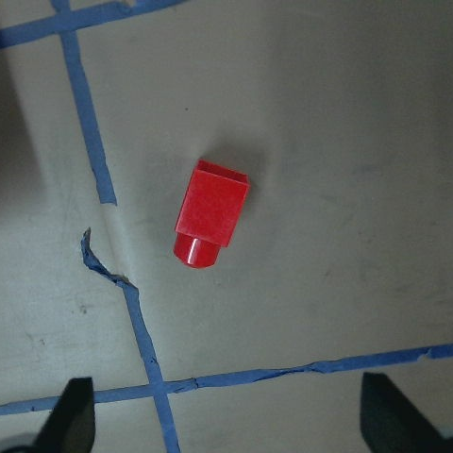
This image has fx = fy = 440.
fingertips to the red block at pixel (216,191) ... 0.103 m
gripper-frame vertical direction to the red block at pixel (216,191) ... up
